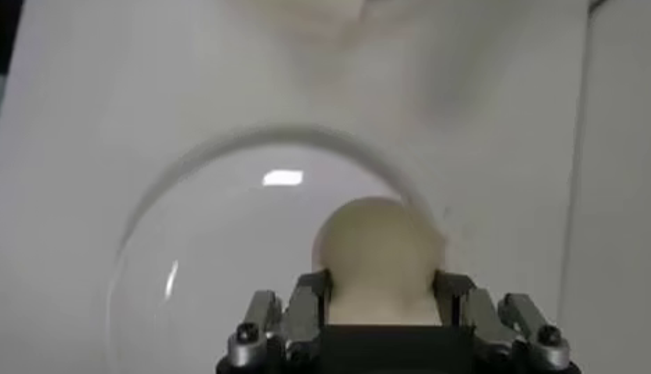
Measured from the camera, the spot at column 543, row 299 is 49.9 centimetres away.
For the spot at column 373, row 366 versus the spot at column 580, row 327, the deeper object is the spot at column 580, row 327.
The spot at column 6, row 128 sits 44.2 centimetres from the camera.
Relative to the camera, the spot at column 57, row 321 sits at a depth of 44.2 centimetres.
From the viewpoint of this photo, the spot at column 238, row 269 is 46.0 centimetres away.
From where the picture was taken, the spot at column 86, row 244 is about 44.7 centimetres away.
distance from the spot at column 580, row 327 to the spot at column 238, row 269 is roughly 38.6 centimetres
